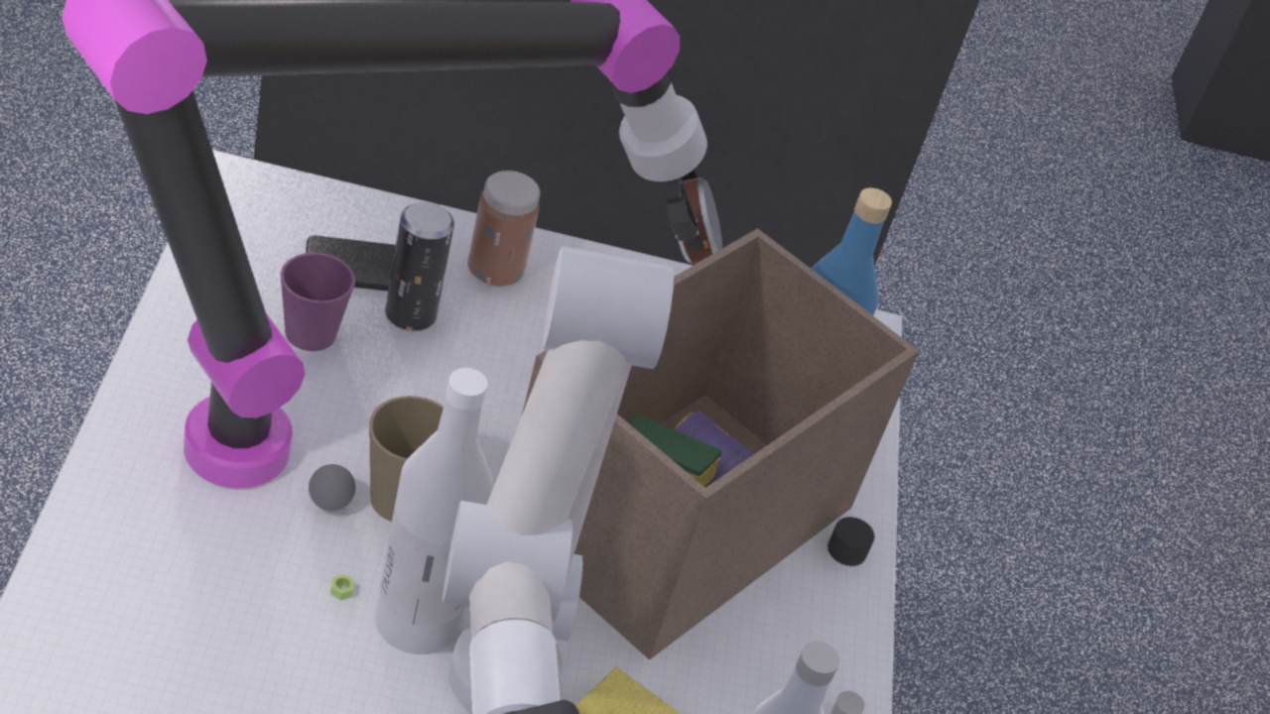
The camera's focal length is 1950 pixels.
- Is point (473,205) located more distant from the camera compared to point (392,470)? (yes/no)
- yes
- I need the actual distance from point (392,470) to point (394,655), not the on-screen one.
- 0.5 ft
- How far is the cap at pixel (850,541) from me, looking through this camera?
- 6.1 ft
- I want to know how far the cap at pixel (850,541) is from the cup at pixel (315,298).
- 1.9 ft
